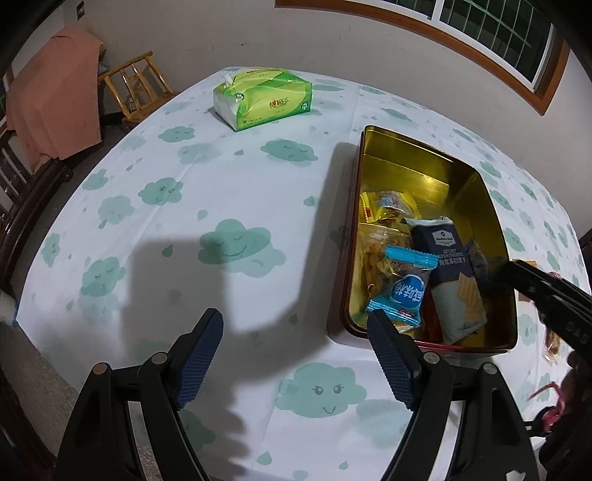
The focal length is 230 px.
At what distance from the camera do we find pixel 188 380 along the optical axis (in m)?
0.067

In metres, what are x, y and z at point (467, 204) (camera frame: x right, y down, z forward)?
(0.237, -0.065, 0.243)

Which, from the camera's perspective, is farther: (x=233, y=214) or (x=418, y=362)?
(x=233, y=214)

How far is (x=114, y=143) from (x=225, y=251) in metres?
1.994

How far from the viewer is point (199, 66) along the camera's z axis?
0.946 metres

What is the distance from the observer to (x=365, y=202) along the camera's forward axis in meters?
0.219

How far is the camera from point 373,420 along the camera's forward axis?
5.22 inches

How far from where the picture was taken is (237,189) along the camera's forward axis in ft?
0.759

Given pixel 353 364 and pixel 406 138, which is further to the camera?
pixel 406 138

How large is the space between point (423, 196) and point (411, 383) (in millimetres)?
248

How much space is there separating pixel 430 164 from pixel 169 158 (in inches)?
13.71

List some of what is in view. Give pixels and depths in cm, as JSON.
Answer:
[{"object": "table", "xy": [221, 177], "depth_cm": 23.9}]

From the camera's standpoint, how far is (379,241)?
19.0 centimetres

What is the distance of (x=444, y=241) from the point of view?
0.178 m

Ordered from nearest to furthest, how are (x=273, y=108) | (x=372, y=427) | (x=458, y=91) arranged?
(x=372, y=427) < (x=273, y=108) < (x=458, y=91)

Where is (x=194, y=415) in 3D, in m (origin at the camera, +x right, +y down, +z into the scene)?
(-0.076, 0.123, 0.126)

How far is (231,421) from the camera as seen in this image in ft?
0.419

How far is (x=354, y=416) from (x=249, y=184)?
240 mm
